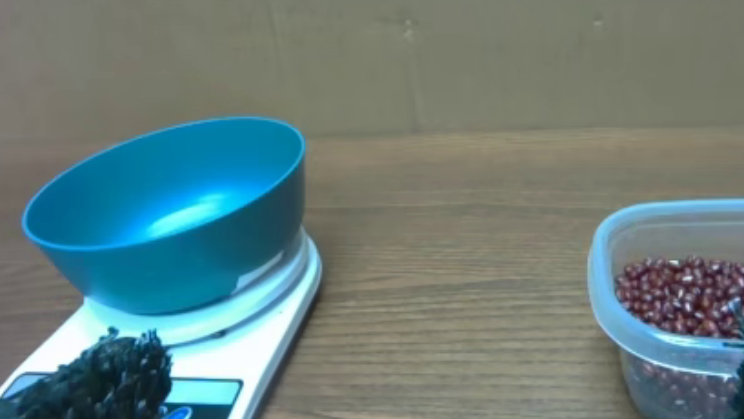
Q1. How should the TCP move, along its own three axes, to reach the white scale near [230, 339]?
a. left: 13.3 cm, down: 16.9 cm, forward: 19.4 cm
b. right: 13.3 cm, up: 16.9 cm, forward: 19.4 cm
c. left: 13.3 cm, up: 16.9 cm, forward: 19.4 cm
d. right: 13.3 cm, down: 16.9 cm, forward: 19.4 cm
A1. a. left: 13.3 cm, down: 16.9 cm, forward: 19.4 cm

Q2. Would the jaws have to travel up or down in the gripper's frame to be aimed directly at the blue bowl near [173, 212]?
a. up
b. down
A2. b. down

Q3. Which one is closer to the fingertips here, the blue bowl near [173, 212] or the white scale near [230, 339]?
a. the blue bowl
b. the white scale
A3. b. the white scale

